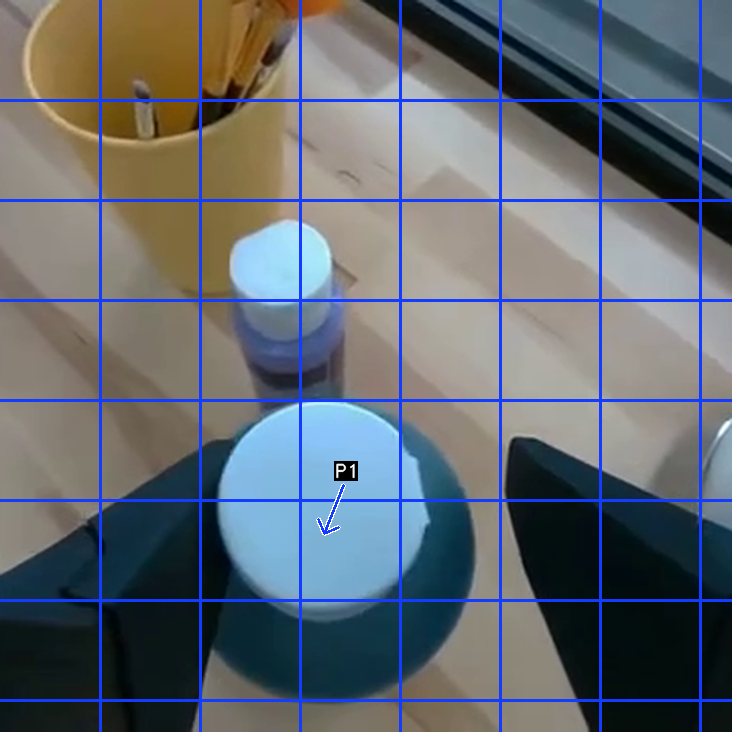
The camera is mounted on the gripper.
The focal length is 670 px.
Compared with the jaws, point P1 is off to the left.
